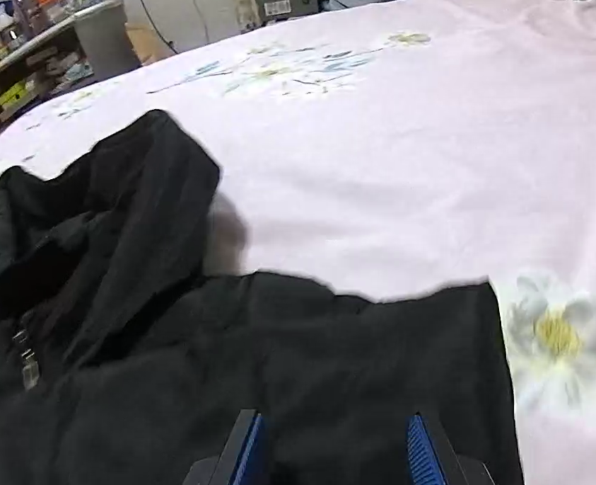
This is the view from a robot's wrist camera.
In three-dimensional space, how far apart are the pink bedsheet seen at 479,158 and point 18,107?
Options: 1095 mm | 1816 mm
1816 mm
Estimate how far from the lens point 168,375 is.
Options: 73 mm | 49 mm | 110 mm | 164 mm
164 mm
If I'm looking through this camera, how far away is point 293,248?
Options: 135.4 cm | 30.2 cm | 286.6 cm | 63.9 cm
30.2 cm
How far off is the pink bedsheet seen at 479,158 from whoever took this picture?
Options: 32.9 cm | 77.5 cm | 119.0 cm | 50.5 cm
32.9 cm
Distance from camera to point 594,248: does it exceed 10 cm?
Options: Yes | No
Yes
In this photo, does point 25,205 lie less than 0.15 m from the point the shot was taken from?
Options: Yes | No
No
